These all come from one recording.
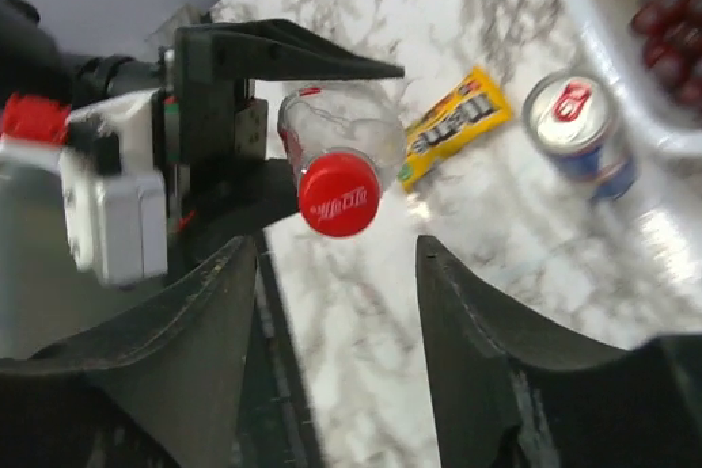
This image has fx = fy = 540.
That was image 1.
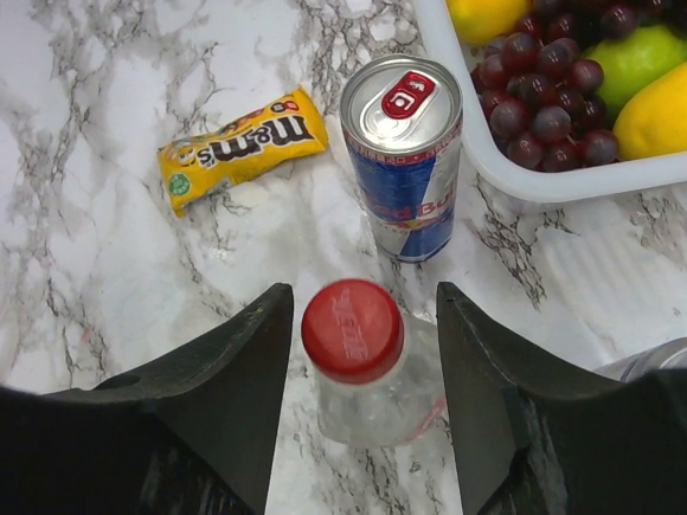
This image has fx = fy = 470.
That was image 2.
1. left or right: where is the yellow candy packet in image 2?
left
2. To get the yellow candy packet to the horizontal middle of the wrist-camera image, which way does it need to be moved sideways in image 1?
left
